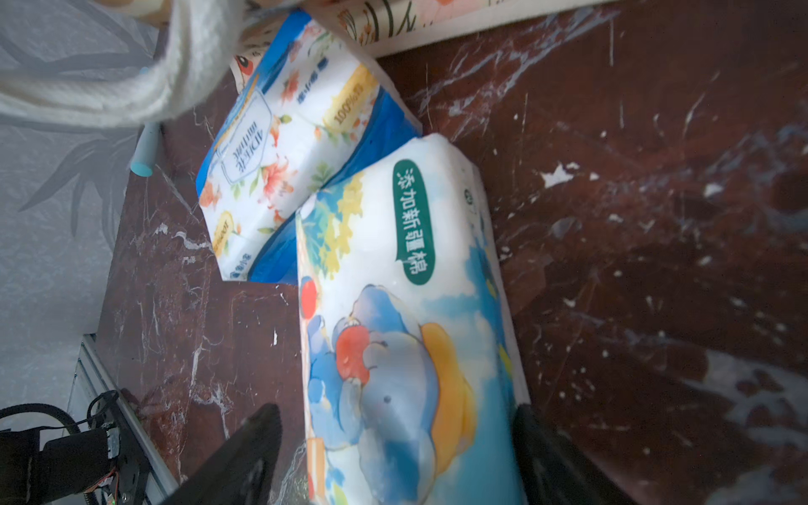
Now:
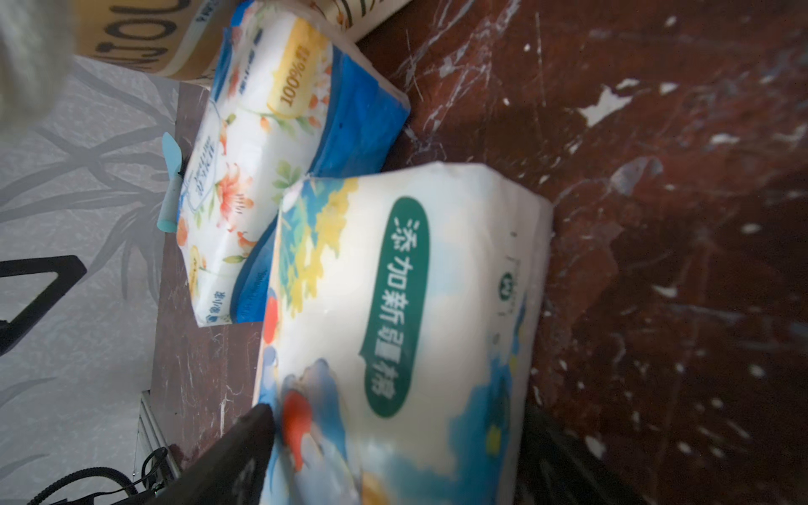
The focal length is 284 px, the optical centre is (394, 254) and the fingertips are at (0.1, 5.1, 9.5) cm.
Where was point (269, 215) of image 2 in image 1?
[301, 200]
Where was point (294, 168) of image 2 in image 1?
[329, 168]
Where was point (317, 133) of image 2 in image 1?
[353, 145]
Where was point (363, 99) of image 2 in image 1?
[391, 125]
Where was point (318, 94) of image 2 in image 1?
[361, 118]
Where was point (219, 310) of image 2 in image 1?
[243, 268]
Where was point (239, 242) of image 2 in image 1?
[274, 217]
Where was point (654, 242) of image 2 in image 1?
[568, 272]
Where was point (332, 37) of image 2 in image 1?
[380, 80]
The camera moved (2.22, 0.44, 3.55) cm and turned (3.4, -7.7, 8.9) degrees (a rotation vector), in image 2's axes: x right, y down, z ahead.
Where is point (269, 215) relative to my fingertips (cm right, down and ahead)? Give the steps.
In image 1: (301, 200)
Lens distortion: small
Without the rotation = (301, 200) rotated by (-3.4, 7.7, -8.9) degrees = (337, 230)
Shift in x = 337 - 269 = 68 px
Pixels from centre = 337 - 394 = -57 px
Depth = (focal length * move right - pixels from centre * move ahead) / shift = (284 * 2.22 - (-57) * 3.55) / 68 = (630.48 - (-202.35)) / 68 = 832.83 / 68 = 12.2 cm
Right of the camera ≈ -5.4 cm
Down from the camera ≈ -1.5 cm
From the fingertips = (right, down, depth) - fingertips = (-5.4, -1.5, 12.2) - (0.1, 5.1, 9.5) = (-5.5, -6.6, 2.7) cm
If I closed now, would that point be between the fingertips? no
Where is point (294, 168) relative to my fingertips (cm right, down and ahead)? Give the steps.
In image 1: (329, 168)
Lens distortion: small
Without the rotation = (329, 168) rotated by (-3.4, 7.7, -8.9) degrees = (358, 196)
Shift in x = 358 - 294 = 64 px
Pixels from centre = 358 - 394 = -36 px
Depth = (focal length * move right - pixels from centre * move ahead) / shift = (284 * 2.22 - (-36) * 3.55) / 64 = (630.48 - (-127.8)) / 64 = 758.28 / 64 = 11.8 cm
Right of the camera ≈ -4.2 cm
Down from the camera ≈ -3.3 cm
From the fingertips = (right, down, depth) - fingertips = (-4.2, -3.3, 11.8) - (0.1, 5.1, 9.5) = (-4.3, -8.4, 2.3) cm
If I closed now, would that point be between the fingertips? no
